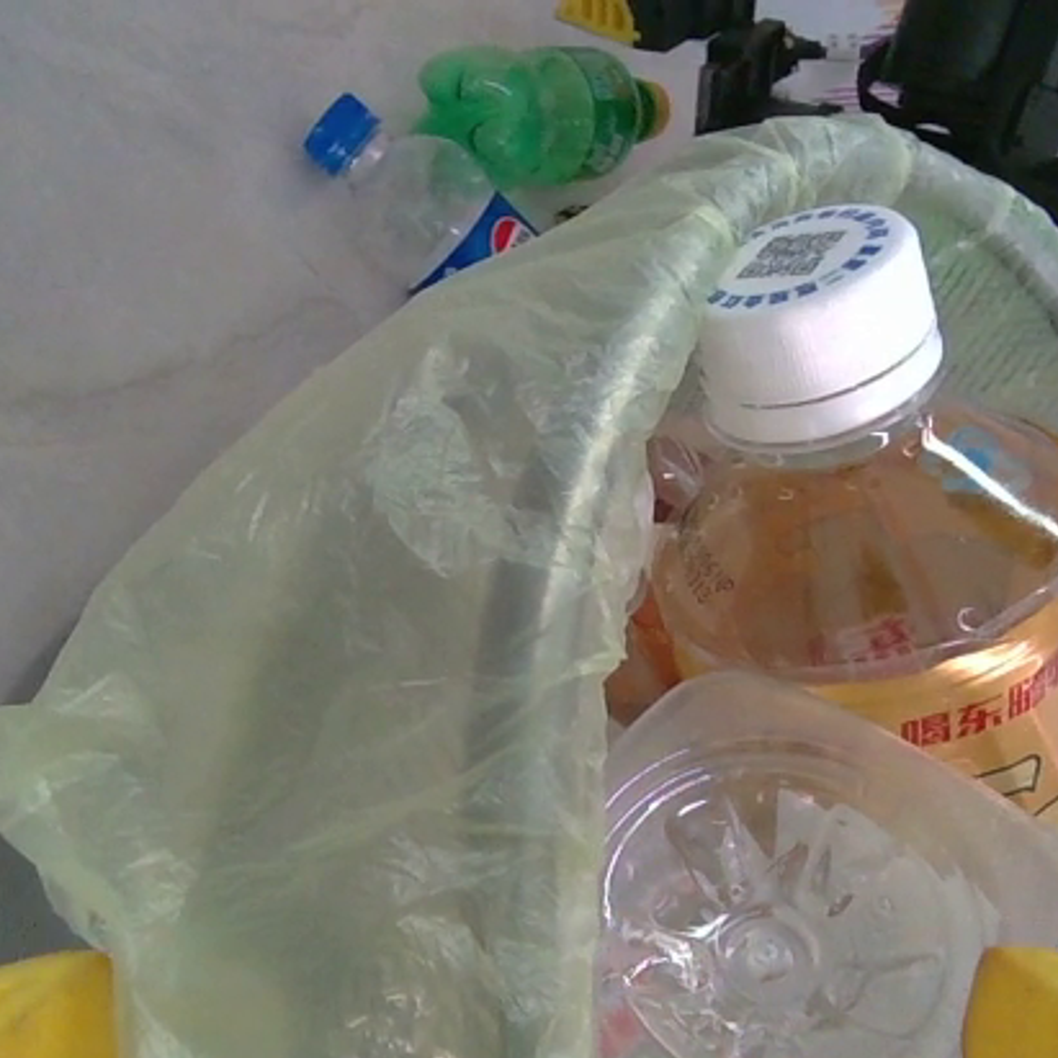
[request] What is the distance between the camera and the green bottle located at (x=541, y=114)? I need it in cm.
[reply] 45.8 cm.
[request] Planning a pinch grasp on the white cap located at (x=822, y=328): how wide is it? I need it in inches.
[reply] 1.1 in.
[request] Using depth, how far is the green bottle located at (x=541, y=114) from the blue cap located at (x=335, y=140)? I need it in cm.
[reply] 10.2 cm.
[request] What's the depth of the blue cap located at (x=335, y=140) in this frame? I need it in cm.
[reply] 41.2 cm.
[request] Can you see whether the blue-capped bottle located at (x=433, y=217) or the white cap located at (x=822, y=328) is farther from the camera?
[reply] The blue-capped bottle.
